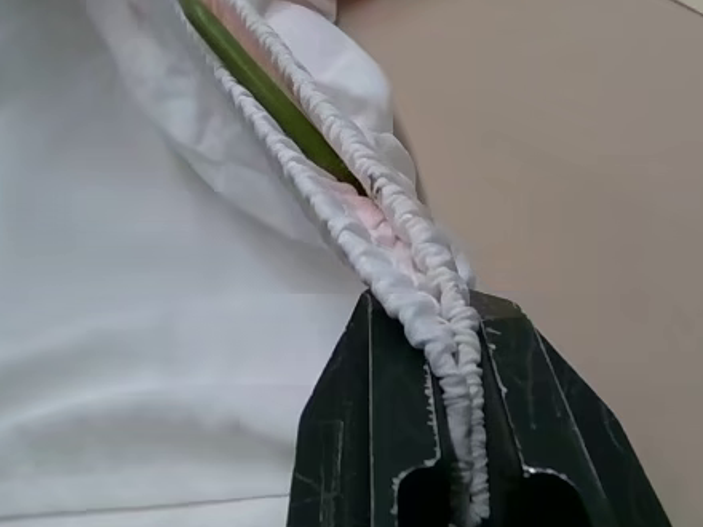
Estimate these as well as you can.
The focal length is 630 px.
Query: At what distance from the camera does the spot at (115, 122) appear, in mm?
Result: around 246 mm
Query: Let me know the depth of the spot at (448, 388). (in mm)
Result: around 68 mm
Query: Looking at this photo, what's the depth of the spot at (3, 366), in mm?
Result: around 187 mm
